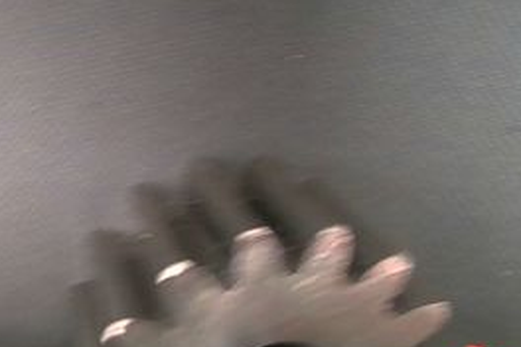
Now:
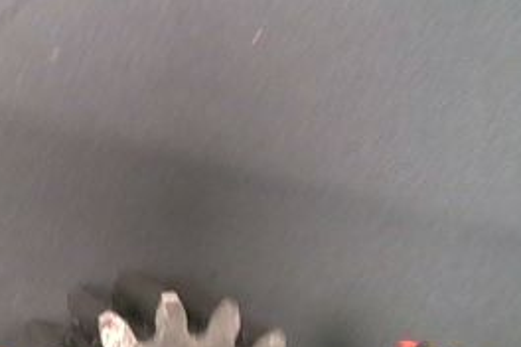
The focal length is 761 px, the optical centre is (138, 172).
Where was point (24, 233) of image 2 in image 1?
[311, 130]
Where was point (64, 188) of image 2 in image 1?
[365, 72]
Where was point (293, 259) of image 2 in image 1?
out of view
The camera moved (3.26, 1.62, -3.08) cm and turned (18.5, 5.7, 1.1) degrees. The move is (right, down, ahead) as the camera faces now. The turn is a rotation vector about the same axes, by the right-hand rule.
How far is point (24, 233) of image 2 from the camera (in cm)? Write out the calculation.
In image 1: (311, 130)
Lens distortion: small
Without the rotation = (311, 130) rotated by (-18.5, -5.7, -1.1) degrees = (238, 377)
Shift in x = 238 - 24 = 214 px
Pixels from centre = 238 - 138 = 100 px
Depth = (focal length × move right - pixels from centre × move ahead) / shift = (761 × 3.26 - 100 × (-3.08)) / 214 = (2480.86 - (-308)) / 214 = 2788.86 / 214 = 13.0 cm
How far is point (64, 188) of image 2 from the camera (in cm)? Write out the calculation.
In image 1: (365, 72)
Lens distortion: small
Without the rotation = (365, 72) rotated by (-18.5, -5.7, -1.1) degrees = (286, 316)
Shift in x = 286 - 64 = 222 px
Pixels from centre = 286 - 138 = 148 px
Depth = (focal length × move right - pixels from centre × move ahead) / shift = (761 × 3.26 - 148 × (-3.08)) / 222 = (2480.86 - (-455.84)) / 222 = 2936.7 / 222 = 13.2 cm
